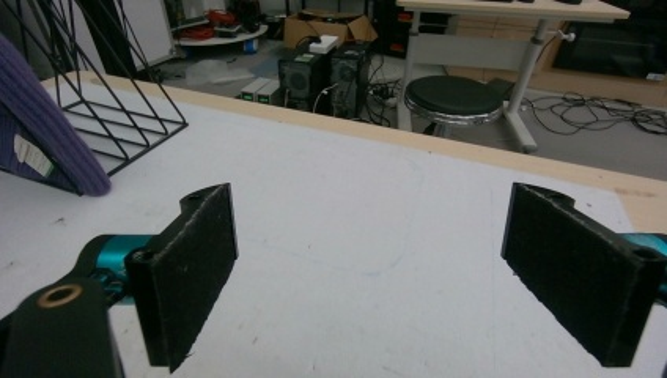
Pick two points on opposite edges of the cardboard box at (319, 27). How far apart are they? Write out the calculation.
Real size ≈ 65.8 cm
Endpoints: (284, 30), (371, 24)
Size in pixels = sqrt((371 - 284)^2 + (30 - 24)^2) = 87 px
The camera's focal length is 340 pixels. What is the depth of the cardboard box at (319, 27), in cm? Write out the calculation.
Depth = focal length * real size / size in pixels = 340 * 65.8 / 87 = 257.1 cm
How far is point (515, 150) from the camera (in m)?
1.729
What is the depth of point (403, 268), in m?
0.273
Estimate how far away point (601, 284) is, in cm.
7.0
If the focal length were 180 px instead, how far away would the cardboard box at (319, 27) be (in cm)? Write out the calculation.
Depth = focal length * real size / size in pixels = 180 * 65.8 / 87 = 136.1 cm
